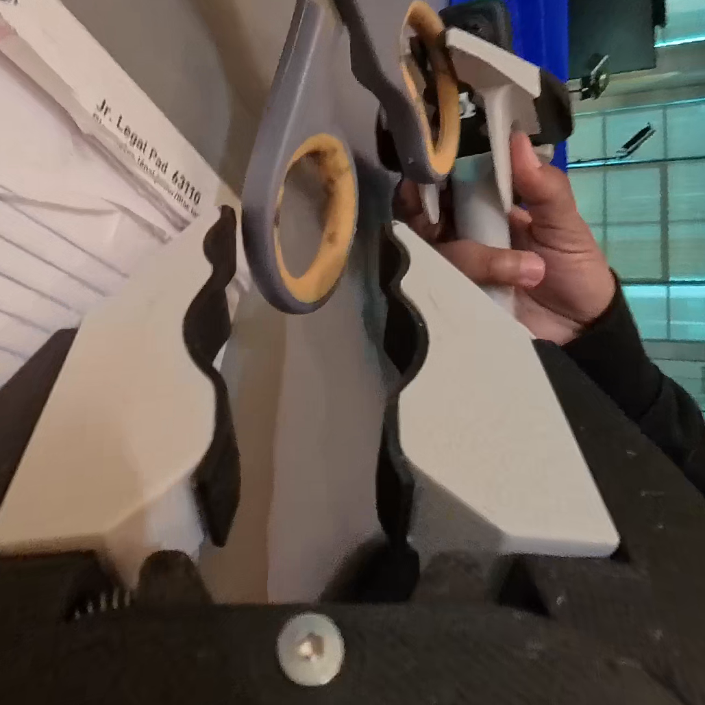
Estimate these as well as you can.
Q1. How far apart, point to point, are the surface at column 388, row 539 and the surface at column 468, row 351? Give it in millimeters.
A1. approximately 283 millimeters

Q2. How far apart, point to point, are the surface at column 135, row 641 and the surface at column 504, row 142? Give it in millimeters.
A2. approximately 202 millimeters

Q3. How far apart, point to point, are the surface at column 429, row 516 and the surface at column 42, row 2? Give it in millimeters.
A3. approximately 119 millimeters

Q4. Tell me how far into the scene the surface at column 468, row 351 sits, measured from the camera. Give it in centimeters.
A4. approximately 9.2 centimeters

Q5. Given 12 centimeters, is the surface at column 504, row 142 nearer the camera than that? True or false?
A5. false

